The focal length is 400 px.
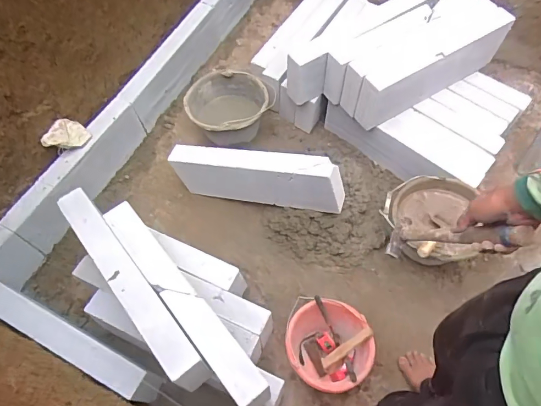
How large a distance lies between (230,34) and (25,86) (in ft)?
3.246

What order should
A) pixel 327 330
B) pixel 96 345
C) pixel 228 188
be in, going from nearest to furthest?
1. pixel 96 345
2. pixel 327 330
3. pixel 228 188

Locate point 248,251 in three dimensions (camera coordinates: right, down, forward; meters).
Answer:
(-0.076, 0.168, 1.384)

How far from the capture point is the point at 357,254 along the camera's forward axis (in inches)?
53.38

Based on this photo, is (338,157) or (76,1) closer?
(76,1)

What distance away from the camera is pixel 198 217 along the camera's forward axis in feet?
4.910

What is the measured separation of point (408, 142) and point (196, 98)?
0.803 metres

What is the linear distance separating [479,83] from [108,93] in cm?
138.0

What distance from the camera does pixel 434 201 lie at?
1.289 metres

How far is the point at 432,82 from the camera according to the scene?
1377mm

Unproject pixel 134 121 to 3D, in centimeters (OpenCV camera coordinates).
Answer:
(-52.3, -31.4, 152.2)

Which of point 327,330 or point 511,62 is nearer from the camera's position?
point 327,330

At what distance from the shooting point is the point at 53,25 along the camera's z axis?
119.2cm

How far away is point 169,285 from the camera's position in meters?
0.959

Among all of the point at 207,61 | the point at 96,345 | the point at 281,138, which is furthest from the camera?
the point at 207,61

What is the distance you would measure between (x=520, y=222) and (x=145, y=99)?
135.6cm

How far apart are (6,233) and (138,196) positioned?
17.49 inches

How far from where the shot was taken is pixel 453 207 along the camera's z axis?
1.273 metres

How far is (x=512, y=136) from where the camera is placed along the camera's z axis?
160.1 cm

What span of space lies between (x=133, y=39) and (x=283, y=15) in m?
0.841

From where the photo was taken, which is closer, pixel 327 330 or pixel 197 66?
pixel 327 330

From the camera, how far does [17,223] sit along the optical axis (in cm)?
126.5

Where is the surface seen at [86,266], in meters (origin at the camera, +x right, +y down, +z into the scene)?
(-0.556, 0.191, 1.192)
